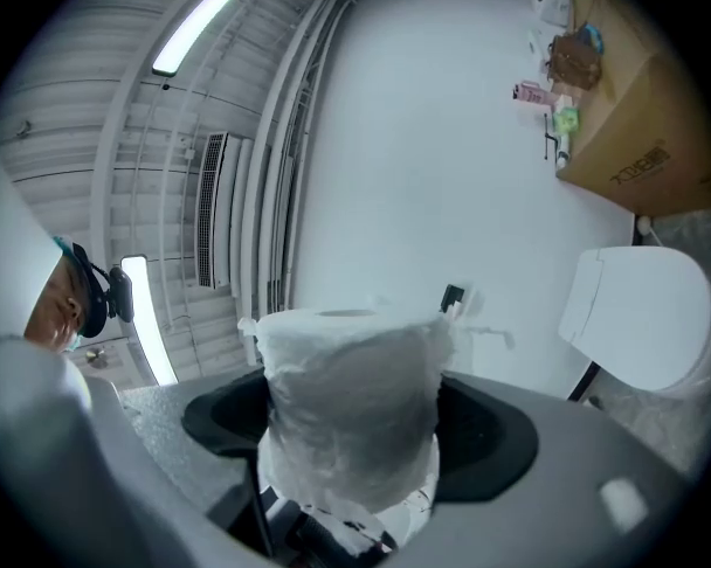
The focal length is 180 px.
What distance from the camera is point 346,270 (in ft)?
4.933

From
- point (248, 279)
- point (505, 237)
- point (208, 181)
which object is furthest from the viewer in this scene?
point (248, 279)

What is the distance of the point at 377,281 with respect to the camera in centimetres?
134.3

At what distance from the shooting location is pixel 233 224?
1.362 metres

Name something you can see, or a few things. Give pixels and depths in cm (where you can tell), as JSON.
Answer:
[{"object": "new white toilet paper roll", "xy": [347, 387]}, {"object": "holder", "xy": [453, 297], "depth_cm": 98.4}]

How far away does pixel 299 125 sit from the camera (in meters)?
1.440

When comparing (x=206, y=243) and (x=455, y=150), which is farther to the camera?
(x=206, y=243)

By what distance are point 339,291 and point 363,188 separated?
89.7 cm

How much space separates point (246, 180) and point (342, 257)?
1.131m

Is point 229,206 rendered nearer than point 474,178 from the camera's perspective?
No

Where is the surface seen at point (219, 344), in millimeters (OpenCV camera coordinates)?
(-1710, 765, 1829)

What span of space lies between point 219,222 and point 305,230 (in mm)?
837

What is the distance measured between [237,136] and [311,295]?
73.37 inches

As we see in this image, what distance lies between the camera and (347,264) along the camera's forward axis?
149.1 cm

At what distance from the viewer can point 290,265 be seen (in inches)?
72.87

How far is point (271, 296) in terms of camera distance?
75.90 inches

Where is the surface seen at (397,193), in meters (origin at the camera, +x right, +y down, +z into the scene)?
(0.295, -0.637, 1.150)

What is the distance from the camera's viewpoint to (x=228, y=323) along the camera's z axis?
186.3cm
